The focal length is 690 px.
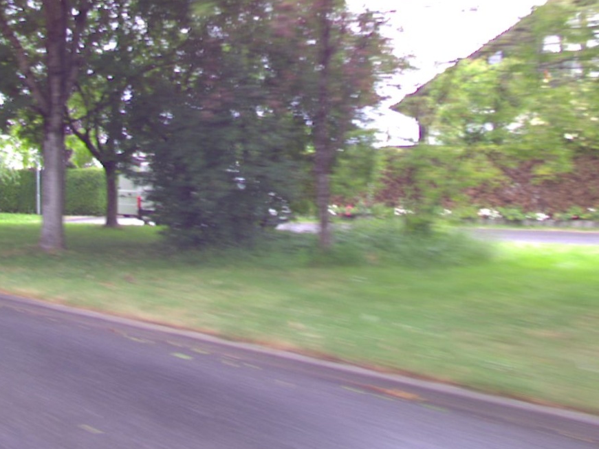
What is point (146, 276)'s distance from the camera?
417 inches

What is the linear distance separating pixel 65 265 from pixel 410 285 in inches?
228

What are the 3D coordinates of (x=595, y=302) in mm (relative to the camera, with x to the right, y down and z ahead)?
(3288, 825, 8243)

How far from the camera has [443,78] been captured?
44.4 feet

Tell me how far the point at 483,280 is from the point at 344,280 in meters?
2.00

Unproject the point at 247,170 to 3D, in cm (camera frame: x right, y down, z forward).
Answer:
(-88, -88, 1127)

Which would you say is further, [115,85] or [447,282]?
[115,85]

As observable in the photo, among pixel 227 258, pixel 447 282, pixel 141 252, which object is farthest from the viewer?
pixel 141 252

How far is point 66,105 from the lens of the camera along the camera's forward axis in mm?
11383

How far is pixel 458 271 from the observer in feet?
35.8

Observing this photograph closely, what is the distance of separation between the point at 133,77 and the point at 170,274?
472cm

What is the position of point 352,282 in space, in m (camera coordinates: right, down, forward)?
(0.69, 0.76, 9.67)

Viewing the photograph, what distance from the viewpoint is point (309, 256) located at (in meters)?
11.2

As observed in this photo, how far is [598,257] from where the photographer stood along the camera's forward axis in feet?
49.2

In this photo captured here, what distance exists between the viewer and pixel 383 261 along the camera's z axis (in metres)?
10.8

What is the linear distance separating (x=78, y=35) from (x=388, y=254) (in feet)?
21.8

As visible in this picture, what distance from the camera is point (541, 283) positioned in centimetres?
1019

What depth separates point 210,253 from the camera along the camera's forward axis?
12.9 meters

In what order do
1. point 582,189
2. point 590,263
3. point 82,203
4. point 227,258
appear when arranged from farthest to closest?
point 82,203 > point 582,189 > point 590,263 > point 227,258

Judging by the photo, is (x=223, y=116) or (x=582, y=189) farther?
(x=582, y=189)

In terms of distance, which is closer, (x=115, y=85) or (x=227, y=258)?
(x=227, y=258)

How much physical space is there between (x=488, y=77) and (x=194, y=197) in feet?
18.7

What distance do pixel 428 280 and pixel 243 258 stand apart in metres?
2.87
